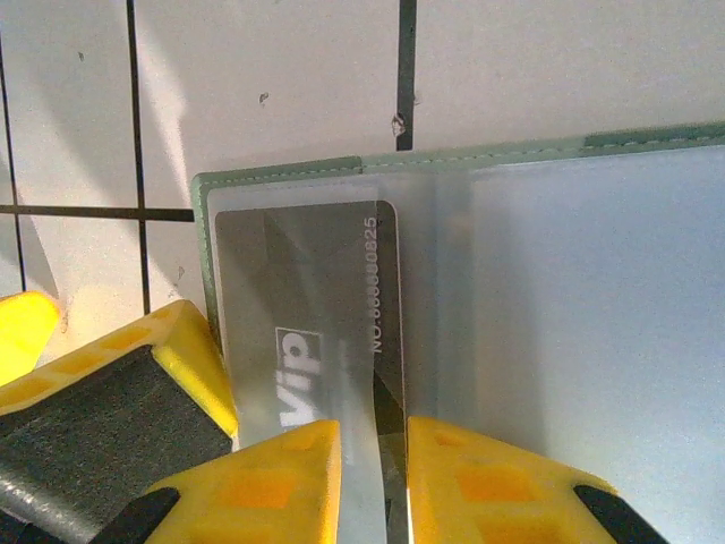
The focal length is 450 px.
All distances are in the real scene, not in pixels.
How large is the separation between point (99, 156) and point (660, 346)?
180 millimetres

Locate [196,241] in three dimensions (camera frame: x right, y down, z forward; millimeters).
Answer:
(-51, -11, 138)

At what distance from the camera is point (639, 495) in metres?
0.078

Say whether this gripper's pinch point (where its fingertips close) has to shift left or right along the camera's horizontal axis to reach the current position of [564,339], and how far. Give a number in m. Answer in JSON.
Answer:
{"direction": "right", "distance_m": 0.036}

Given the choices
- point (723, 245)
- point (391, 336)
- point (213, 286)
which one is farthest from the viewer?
point (213, 286)

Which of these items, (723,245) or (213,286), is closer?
(723,245)

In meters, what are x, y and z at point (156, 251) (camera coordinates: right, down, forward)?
(-0.069, -0.009, 0.150)

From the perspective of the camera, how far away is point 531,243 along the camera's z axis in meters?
0.085

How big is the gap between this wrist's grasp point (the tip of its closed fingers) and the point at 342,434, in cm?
1.4

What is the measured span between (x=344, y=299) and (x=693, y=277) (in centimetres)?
6.5

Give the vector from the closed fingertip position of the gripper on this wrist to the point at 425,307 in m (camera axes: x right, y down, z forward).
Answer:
(0.011, -0.028, 0.002)

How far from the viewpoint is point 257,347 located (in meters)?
0.117

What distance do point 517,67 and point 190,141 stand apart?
0.096m

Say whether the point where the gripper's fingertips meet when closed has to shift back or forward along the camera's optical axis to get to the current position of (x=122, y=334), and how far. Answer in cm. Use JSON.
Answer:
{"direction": "forward", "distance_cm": 1.9}

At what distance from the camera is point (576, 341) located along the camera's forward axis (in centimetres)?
8.3

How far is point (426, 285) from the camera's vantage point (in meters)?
0.094

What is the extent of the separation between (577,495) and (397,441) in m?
0.045

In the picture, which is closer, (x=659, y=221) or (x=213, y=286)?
(x=659, y=221)

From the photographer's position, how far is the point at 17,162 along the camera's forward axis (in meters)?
0.199

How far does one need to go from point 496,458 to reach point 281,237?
67mm

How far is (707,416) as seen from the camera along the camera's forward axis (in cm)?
7.2

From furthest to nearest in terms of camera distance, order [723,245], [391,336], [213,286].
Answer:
[213,286] → [391,336] → [723,245]

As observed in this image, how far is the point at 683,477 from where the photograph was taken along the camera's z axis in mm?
74

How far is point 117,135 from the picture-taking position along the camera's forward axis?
0.507 feet

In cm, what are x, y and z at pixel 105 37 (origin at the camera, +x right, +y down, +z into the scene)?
(-8.8, -8.2, 15.2)

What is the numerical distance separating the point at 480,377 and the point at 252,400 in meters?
0.062

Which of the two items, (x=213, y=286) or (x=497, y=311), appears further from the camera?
(x=213, y=286)
